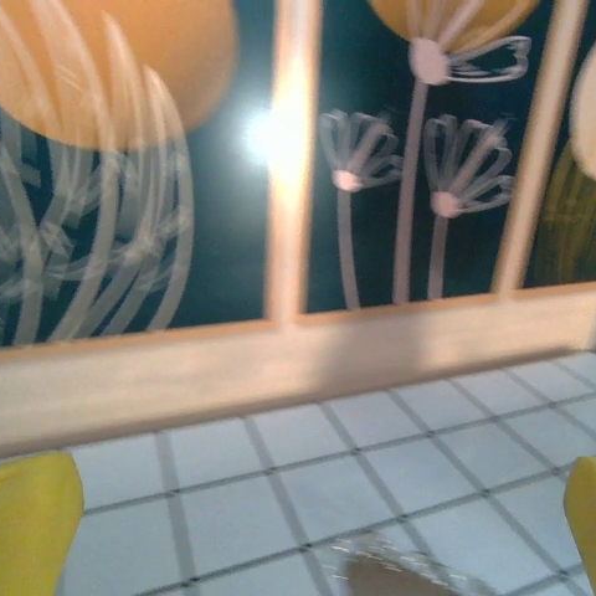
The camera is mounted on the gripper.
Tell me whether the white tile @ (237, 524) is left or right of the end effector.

left

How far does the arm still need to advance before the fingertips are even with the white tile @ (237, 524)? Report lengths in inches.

9.5 in

